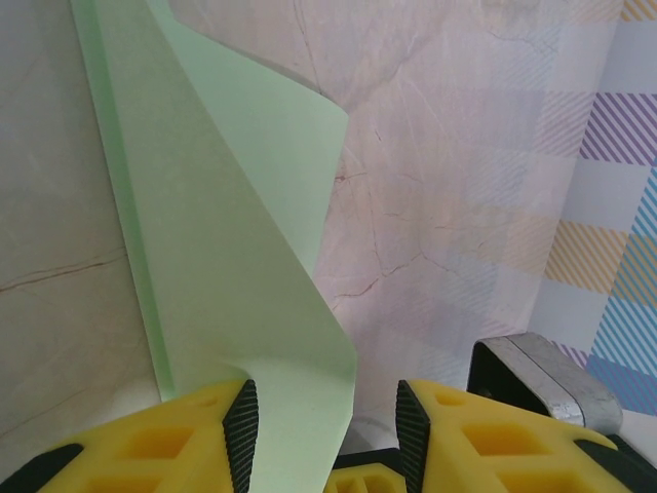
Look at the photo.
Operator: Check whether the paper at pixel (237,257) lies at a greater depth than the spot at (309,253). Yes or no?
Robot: No
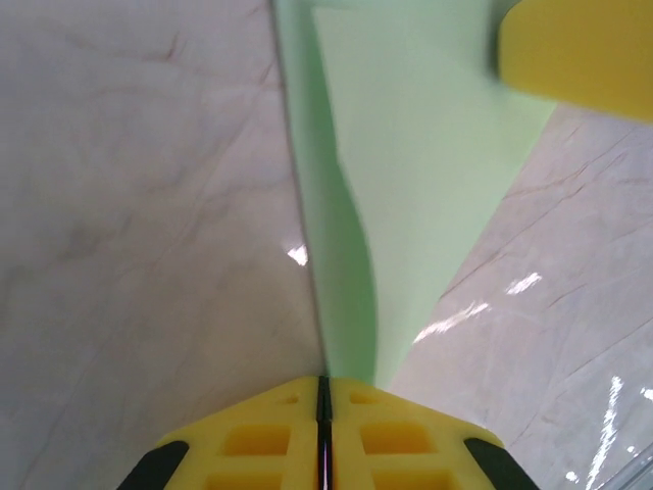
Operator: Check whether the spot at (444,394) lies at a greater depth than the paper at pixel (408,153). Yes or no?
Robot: Yes
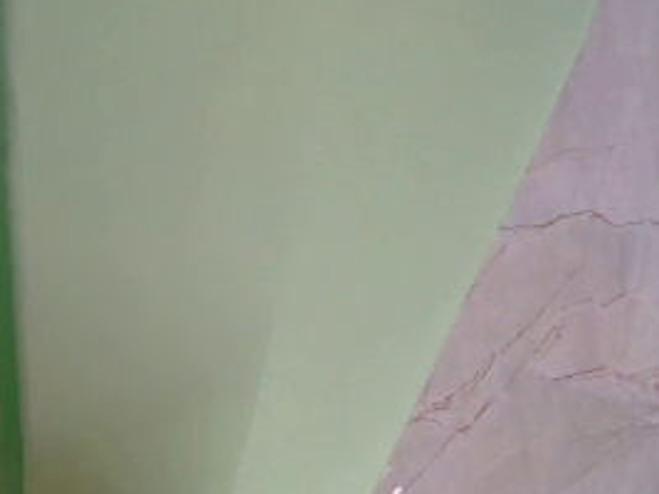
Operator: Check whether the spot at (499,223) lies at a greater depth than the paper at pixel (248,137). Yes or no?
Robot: Yes
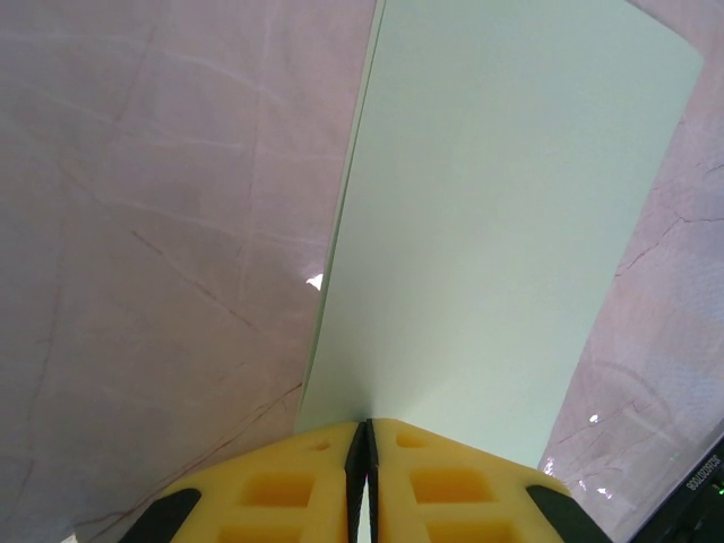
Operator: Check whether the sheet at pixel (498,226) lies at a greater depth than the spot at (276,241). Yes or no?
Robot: Yes
